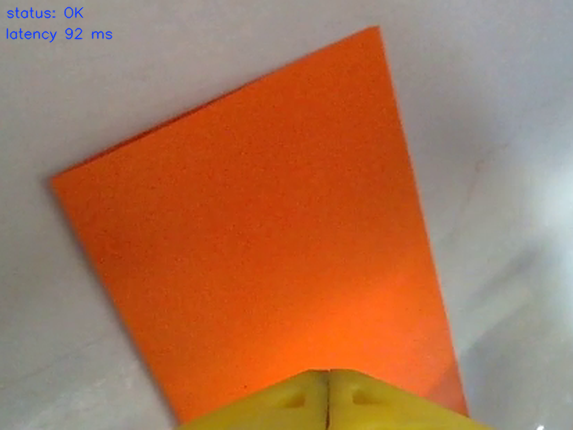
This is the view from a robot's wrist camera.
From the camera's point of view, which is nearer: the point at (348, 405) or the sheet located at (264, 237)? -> The point at (348, 405)
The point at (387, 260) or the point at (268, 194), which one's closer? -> The point at (268, 194)
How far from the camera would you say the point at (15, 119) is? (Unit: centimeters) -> ~10.4 centimetres
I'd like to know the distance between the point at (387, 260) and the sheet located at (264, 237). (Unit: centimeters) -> ~5.0 centimetres
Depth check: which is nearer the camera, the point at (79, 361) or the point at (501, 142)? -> The point at (79, 361)
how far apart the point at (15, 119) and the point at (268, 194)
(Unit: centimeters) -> ~6.1 centimetres
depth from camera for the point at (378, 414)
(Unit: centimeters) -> ~7.4 centimetres
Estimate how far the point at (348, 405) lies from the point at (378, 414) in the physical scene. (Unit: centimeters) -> ~0.5 centimetres
